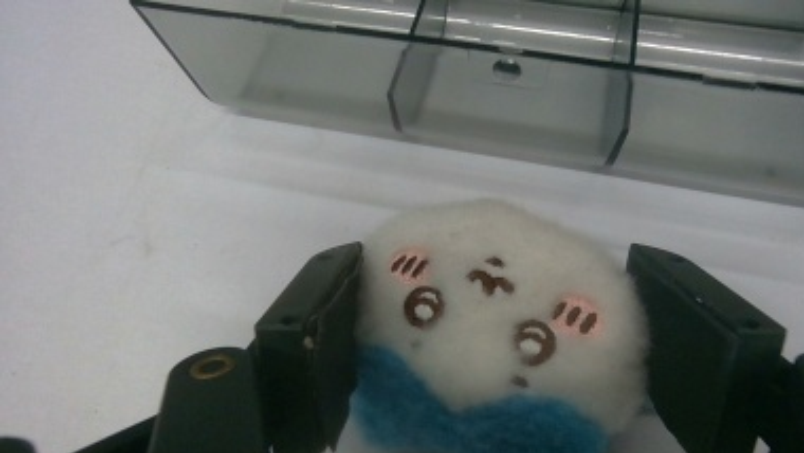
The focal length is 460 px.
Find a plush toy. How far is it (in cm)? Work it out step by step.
Pixel: (502, 337)
Edges: (363, 289), (638, 409)
Apparent size = sqrt((638 - 363)^2 + (409 - 289)^2) = 300 px
True size ≈ 5.2 cm
Depth = focal length * true size / apparent size = 460 * 5.2 / 300 = 8.0 cm
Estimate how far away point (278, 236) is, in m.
0.133
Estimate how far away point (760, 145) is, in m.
0.104
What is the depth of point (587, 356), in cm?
7.3
